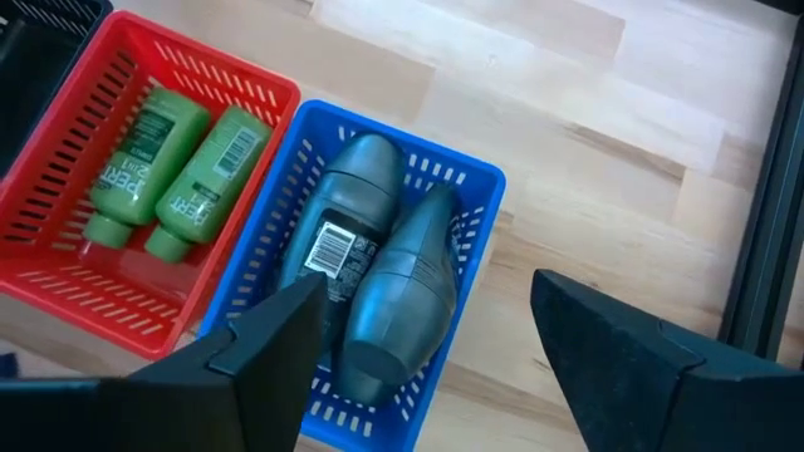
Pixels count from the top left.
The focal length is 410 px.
left/right distance from the fingertips to the blue basket at 486,188
Round it. -> 3 centimetres right
Tell me which way, left or right, the TCP should go for the red basket at 76,269. -> left
how far forward along the approach axis is the blue basket at 486,188 relative to the finger tips
Round it. -> 11 centimetres
